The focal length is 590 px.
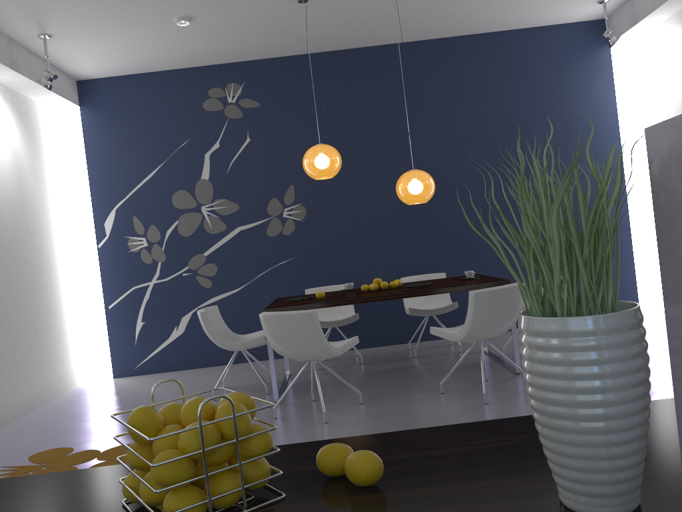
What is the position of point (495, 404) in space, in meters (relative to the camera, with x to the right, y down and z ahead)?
(1.07, 1.03, 4.12)

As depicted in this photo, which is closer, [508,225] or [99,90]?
[508,225]

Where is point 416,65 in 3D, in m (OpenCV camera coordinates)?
(0.88, -2.22, 6.89)

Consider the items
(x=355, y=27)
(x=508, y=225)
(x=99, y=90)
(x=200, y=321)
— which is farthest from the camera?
(x=99, y=90)

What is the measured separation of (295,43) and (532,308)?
6265mm

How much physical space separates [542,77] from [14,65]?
559 cm

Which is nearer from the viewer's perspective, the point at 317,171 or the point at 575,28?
the point at 317,171

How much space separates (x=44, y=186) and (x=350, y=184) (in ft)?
11.1

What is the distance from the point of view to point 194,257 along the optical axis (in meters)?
6.91

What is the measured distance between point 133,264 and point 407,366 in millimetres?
3440

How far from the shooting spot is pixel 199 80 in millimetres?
6883

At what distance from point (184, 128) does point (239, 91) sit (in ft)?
2.55

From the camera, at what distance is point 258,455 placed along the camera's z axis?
33.8 inches

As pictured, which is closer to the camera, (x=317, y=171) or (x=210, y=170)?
(x=317, y=171)

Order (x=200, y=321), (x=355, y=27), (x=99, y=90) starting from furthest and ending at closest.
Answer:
(x=99, y=90), (x=355, y=27), (x=200, y=321)

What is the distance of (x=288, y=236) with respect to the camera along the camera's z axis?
6.91 meters

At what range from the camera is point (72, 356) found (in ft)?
21.7

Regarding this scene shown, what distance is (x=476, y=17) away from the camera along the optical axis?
6.37 meters

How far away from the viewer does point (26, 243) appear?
593 cm

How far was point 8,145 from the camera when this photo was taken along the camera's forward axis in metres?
5.80

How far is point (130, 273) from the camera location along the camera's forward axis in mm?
6907

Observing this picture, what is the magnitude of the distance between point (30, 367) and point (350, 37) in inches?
187

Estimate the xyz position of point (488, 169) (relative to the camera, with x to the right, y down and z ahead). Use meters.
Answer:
(1.73, -1.02, 6.91)
